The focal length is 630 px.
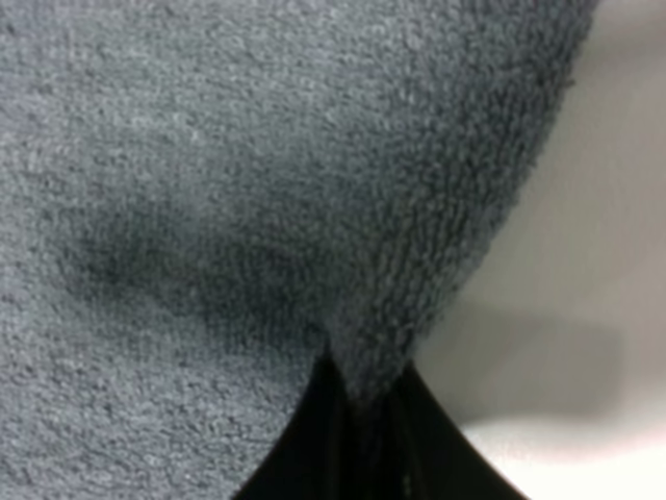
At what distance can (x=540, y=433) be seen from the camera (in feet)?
0.362

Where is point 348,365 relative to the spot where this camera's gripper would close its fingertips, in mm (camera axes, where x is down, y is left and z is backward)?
(-12, 2, 21)

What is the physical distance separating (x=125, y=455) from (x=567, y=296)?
0.268ft

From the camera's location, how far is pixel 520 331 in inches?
4.18

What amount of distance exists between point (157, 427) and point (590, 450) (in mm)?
76

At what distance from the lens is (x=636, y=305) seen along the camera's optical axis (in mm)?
104

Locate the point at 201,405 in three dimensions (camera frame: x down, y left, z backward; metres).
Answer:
(0.027, 0.024, -0.112)

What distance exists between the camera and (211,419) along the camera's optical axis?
0.367ft

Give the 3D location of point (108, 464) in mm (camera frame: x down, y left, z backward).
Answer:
(38, 41, -114)

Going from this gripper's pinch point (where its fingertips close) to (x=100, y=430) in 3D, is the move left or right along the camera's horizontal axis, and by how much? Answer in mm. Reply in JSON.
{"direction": "left", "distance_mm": 46}

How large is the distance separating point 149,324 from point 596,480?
0.084m

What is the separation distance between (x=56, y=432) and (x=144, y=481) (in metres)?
0.018

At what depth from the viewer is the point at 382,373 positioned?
10.2 centimetres

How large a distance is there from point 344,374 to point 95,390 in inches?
1.80

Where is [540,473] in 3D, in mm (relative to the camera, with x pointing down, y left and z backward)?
(39, -36, -113)

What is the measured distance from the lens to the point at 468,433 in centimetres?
11.2

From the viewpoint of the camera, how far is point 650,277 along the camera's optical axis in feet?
0.340

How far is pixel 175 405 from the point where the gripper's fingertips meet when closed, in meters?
0.034

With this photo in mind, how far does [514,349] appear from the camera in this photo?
0.107 meters

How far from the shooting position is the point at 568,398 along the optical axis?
108 millimetres
